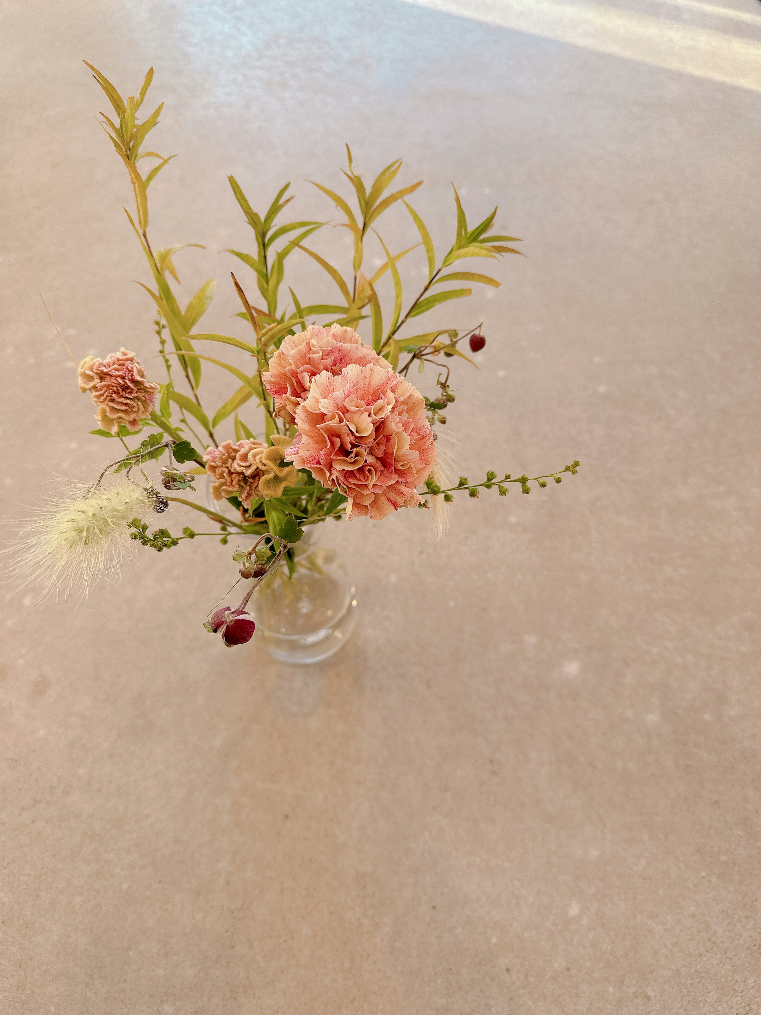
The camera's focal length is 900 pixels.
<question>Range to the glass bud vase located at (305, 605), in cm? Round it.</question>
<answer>63 cm.</answer>
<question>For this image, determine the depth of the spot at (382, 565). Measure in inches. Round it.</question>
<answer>Looks like 30 in.</answer>
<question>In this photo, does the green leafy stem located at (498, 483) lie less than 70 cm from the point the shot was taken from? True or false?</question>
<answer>True.</answer>
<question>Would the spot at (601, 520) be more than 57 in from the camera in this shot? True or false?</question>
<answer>False.</answer>
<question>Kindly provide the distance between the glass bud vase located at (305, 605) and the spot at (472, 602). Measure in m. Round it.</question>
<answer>roughly 0.18 m</answer>
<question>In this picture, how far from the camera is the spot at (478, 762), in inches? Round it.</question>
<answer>Looks like 27 in.</answer>
